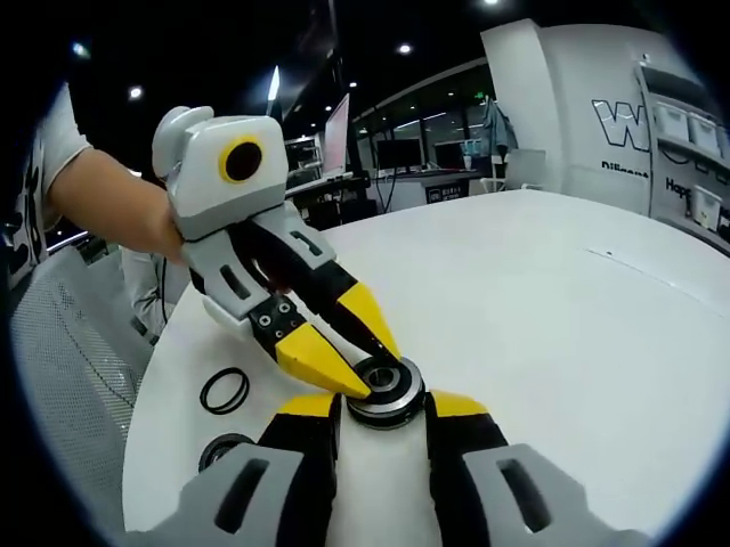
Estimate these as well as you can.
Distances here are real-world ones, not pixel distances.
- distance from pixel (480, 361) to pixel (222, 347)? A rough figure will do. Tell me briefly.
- The estimated distance from pixel (222, 347) to pixel (480, 361) is 217 millimeters.
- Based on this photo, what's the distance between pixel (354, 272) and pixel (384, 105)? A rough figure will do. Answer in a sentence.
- In the real scene, pixel (354, 272) and pixel (384, 105) are separated by 5181 millimeters, point to point.
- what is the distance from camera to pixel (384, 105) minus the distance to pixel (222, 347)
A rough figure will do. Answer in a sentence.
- The additional distance from the camera to pixel (384, 105), beyond pixel (222, 347), is 3842 millimeters.
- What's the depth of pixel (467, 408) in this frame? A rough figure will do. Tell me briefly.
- Looking through the camera, pixel (467, 408) is about 83 millimeters away.
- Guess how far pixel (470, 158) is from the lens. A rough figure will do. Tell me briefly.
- The depth of pixel (470, 158) is 2211 millimeters.
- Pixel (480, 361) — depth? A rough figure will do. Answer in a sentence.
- In this image, the depth of pixel (480, 361) is roughly 137 millimeters.
